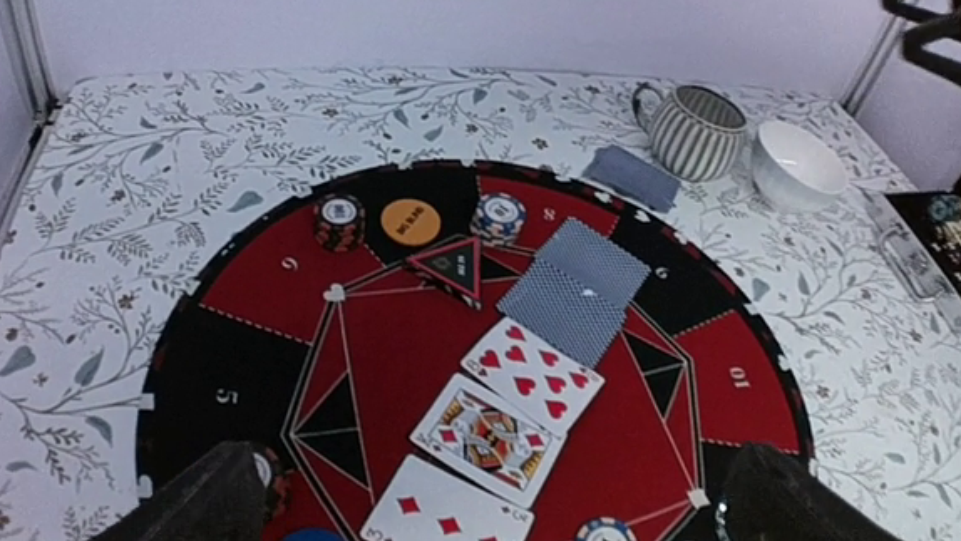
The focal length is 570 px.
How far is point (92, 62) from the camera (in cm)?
50.9
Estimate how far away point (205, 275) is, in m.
0.380
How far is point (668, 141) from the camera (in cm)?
55.3
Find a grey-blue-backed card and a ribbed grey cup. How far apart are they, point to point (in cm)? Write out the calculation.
Grey-blue-backed card: at (576, 248), depth ≈ 46.9 cm
Ribbed grey cup: at (695, 128), depth ≈ 52.9 cm
Gap in the image plane ≈ 16.8 cm
Depth gap = 52.9 - 46.9 = 6.0 cm
Total distance = sqrt(gap in the image plane^2 + depth gap^2) = sqrt(16.8^2 + 6.0^2) = 17.8 cm
